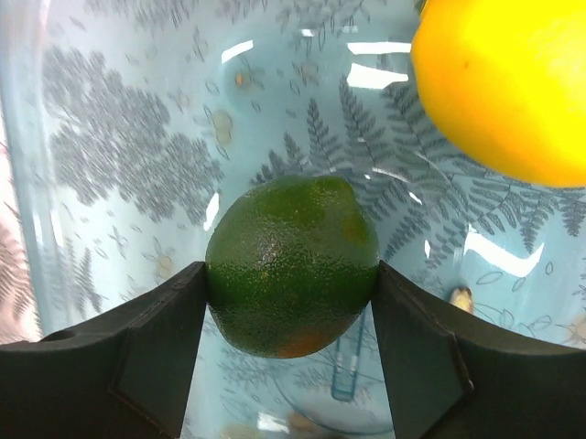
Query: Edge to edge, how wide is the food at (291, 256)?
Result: ~6.3 cm
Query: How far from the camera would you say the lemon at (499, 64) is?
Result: ~9.7 cm
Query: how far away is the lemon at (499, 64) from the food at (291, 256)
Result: ~8.1 cm
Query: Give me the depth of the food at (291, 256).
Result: ~11.6 cm
